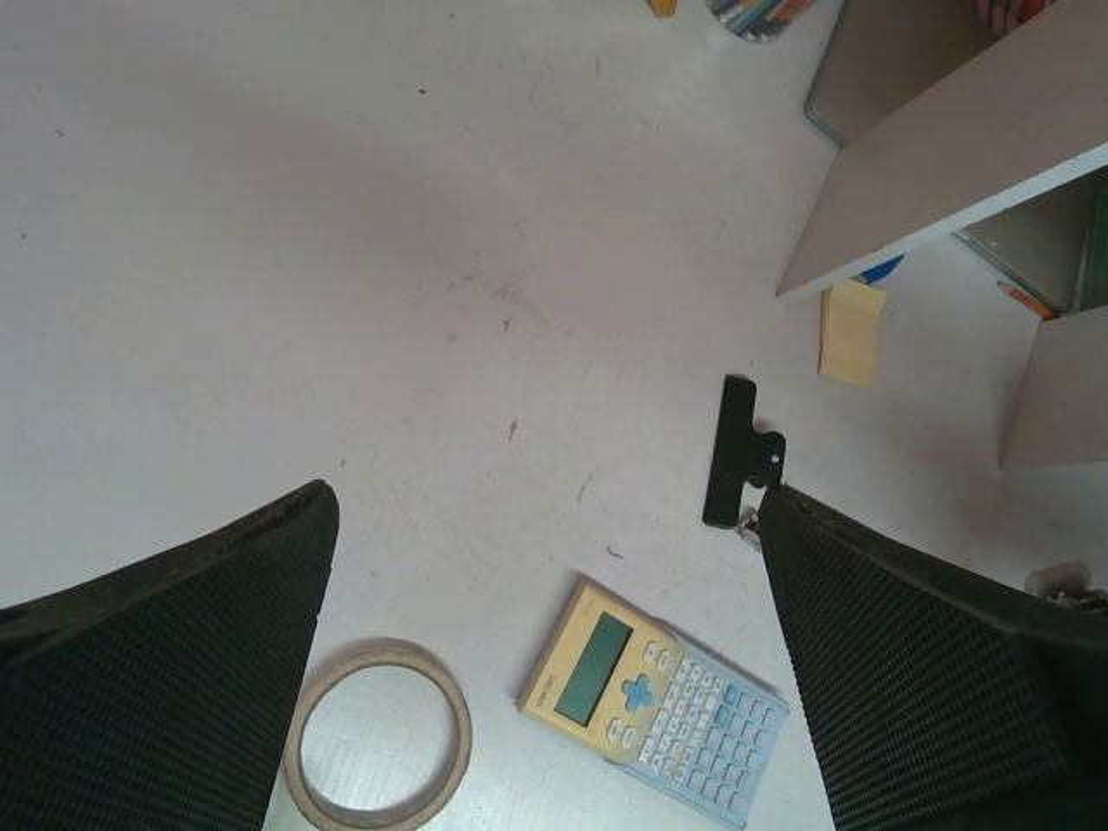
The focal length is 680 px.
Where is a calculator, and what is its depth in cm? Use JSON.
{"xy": [620, 684], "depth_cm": 38.4}
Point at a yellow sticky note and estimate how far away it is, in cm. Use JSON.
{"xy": [852, 303], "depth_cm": 49.8}
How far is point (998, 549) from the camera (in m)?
0.529
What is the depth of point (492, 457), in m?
0.392
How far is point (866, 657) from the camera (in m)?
0.098
